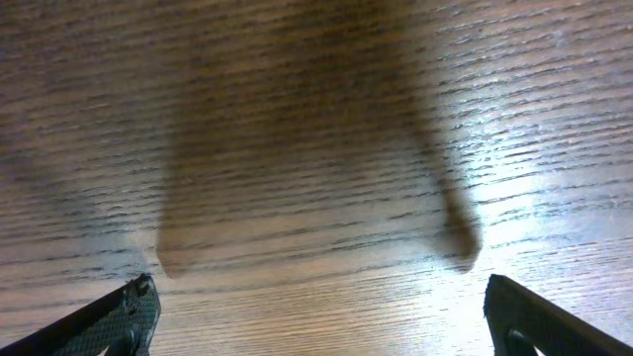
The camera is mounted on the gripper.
**Question:** Find the distance between the spot at pixel 76,90 and the camera. Reply in plain English.
**Answer:** About 7.1 cm from the camera.

**Question:** Find the distance between the spot at pixel 87,249 and the camera. Reply in plain English.
**Answer:** About 9.5 cm from the camera.

**Question:** Find the distance between the spot at pixel 443,26 and the camera. Reply in plain English.
**Answer:** About 6.5 cm from the camera.

